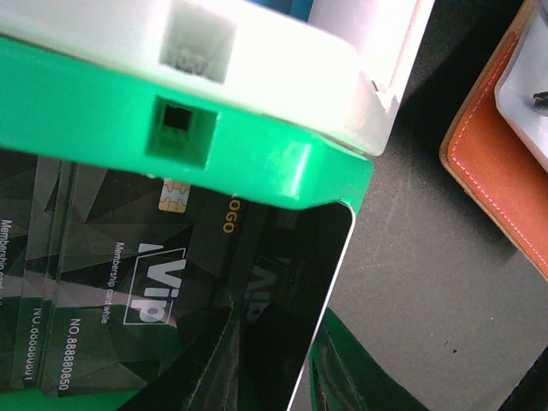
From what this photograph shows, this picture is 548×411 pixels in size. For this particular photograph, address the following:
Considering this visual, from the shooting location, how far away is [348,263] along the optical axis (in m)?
0.15

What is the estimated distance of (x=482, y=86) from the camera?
12.1cm

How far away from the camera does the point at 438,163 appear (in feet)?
0.48

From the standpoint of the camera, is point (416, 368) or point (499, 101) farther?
point (416, 368)

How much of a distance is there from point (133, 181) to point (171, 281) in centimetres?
3.6

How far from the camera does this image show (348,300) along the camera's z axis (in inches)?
6.12

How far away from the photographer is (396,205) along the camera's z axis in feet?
0.48

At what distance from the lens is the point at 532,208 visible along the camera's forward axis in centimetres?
14.2

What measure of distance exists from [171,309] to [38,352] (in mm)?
44

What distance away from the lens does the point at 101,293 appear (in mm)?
109

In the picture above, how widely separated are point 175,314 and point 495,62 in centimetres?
14.8

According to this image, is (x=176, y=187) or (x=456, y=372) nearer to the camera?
(x=176, y=187)

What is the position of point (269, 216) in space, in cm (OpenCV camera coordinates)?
(-0.2, 0.2, 10.4)

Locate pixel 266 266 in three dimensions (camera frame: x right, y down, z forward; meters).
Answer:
(-0.002, 0.018, 0.102)

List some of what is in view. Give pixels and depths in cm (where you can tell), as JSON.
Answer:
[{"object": "card holder", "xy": [492, 163], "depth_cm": 12.8}, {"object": "green bin", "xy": [86, 120]}]

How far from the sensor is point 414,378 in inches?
7.27

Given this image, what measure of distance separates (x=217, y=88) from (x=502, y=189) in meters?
0.13

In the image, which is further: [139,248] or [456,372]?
[456,372]
